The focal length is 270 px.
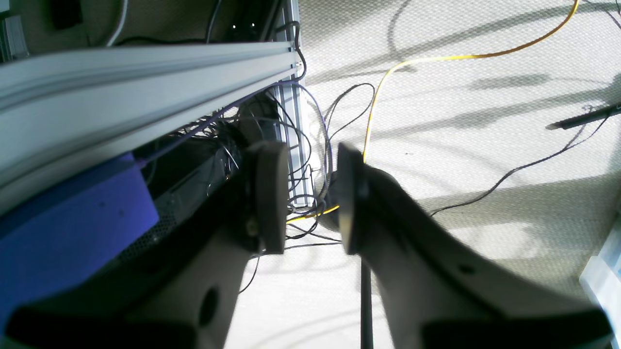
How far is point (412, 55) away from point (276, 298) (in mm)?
916

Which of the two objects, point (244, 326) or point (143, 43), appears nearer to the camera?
point (143, 43)

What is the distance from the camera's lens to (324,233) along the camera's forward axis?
0.82 m

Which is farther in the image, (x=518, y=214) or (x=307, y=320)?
(x=307, y=320)

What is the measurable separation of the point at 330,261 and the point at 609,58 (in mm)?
812

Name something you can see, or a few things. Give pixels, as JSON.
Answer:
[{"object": "yellow cable", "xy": [436, 58]}, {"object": "blue block", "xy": [63, 223]}]

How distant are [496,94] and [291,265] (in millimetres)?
755

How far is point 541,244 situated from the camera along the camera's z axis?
71.3 cm

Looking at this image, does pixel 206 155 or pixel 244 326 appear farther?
pixel 244 326

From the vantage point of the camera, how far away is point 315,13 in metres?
0.54

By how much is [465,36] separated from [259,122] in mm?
466

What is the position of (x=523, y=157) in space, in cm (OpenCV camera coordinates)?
(49.3, -4.1, 61.3)

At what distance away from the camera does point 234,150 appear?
67.5cm

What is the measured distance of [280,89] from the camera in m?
0.60

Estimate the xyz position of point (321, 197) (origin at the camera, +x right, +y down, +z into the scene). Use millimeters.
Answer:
(30, 61, 719)

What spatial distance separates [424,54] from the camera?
1.792 feet

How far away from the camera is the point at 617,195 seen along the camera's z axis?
0.61 metres

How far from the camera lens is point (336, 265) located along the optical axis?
34.68 inches
